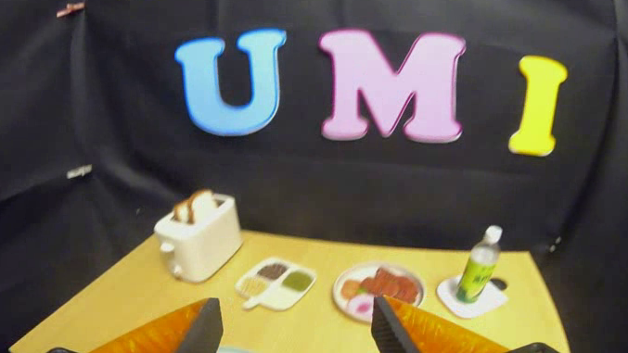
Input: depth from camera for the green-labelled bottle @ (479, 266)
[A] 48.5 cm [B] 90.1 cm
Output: [A]
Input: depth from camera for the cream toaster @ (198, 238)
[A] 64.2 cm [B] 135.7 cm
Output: [A]
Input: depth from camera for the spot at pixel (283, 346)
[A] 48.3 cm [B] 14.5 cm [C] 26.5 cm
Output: [A]
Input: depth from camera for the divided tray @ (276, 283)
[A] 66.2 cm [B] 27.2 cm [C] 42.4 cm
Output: [A]
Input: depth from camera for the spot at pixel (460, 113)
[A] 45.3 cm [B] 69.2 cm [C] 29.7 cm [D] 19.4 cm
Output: [B]
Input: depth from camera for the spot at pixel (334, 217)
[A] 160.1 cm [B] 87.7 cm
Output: [B]
